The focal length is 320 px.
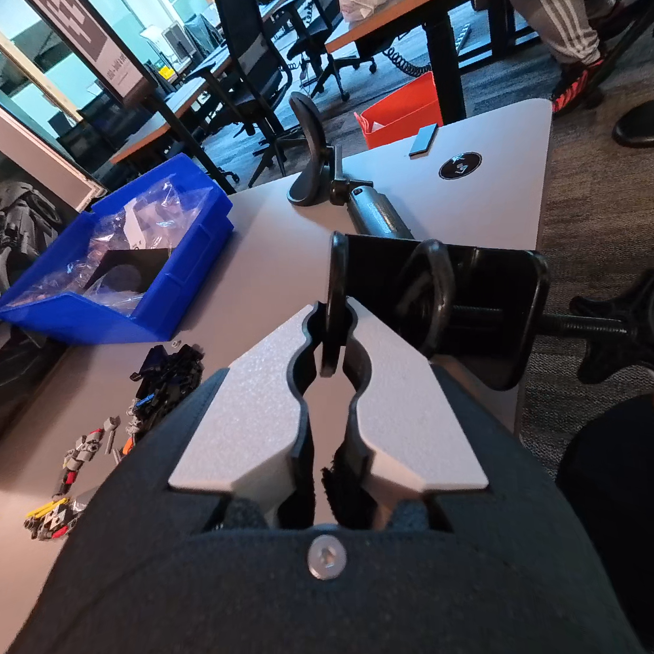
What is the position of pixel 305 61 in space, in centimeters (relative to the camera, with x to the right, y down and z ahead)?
(-18.9, -235.1, 291.9)

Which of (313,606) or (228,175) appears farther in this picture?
(228,175)

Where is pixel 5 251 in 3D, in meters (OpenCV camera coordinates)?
(-0.448, -0.103, 0.452)

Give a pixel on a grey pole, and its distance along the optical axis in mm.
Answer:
(377,215), 247 mm

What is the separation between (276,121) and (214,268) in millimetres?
3137

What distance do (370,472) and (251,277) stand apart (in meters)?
0.311

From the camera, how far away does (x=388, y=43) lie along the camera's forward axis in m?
1.248

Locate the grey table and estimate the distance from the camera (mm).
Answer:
(278, 243), 364 mm

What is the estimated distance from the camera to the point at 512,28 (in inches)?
72.20

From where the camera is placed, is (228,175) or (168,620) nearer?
(168,620)

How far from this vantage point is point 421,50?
8.454 ft

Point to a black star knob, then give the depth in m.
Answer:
(632, 326), 0.136 m

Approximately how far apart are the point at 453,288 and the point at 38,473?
0.452m

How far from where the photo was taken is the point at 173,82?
418.5 cm

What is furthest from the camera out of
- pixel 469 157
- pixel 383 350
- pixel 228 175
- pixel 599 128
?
pixel 228 175

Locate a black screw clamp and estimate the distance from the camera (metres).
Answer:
[484, 284], 0.142 metres

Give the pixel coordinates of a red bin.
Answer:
[402, 116]

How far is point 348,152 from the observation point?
2181 millimetres

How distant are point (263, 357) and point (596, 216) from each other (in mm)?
1337

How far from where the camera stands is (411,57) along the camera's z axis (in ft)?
8.507

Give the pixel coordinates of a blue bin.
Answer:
[114, 264]

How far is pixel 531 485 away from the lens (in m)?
0.062

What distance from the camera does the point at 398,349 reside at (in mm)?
100
